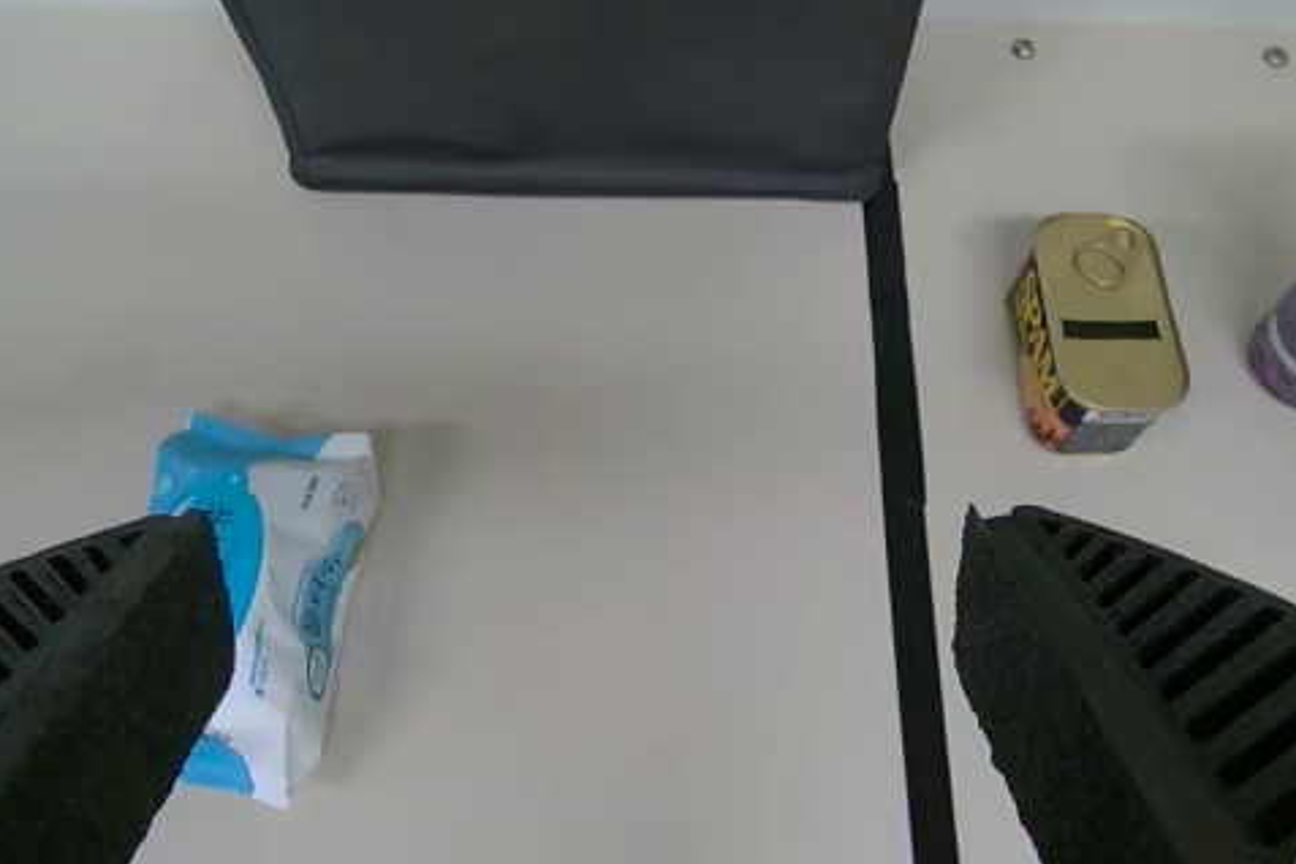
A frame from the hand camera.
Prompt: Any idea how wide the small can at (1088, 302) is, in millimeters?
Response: 65 millimeters

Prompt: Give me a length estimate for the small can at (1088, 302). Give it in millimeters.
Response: 109 millimeters

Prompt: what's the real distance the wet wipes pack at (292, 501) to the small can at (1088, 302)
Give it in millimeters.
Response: 344 millimeters

